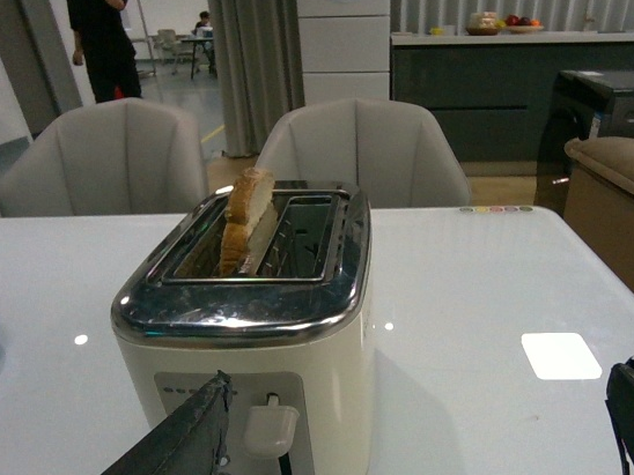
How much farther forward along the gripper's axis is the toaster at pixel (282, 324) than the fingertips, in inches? 4.8 inches
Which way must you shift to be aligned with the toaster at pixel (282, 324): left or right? Left
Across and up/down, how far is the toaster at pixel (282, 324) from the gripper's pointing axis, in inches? 2.0 inches left, 2.9 inches down
